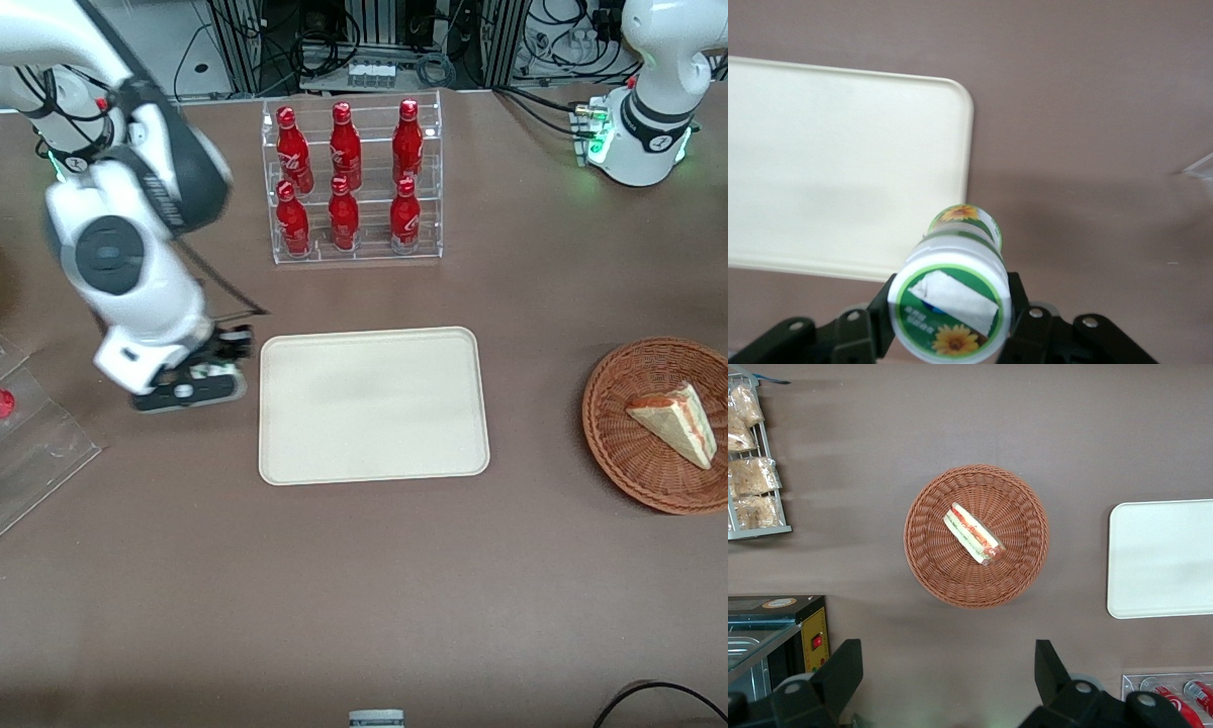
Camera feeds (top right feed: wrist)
Q1. the depth at the green gum at (951, 302) in cm?
A1. 11.8 centimeters

Q2. Depth estimate for pixel (828, 25), please. In cm, please.
A2. 33.0 centimeters

Q3. Checking: how far is the tray at (842, 159) from my camera right now in cm?
A3. 36.3 centimeters

Q4. what is distance between pixel (791, 217) and the green gum at (951, 302)
In cm, please.
A4. 35.0 centimeters

Q5. 70 centimeters — is pixel (837, 83) closer than that to the camera? True or false?
A5. true

Q6. Compute the depth of pixel (778, 309) in camera coordinates. In cm, please.
A6. 41.4 centimeters

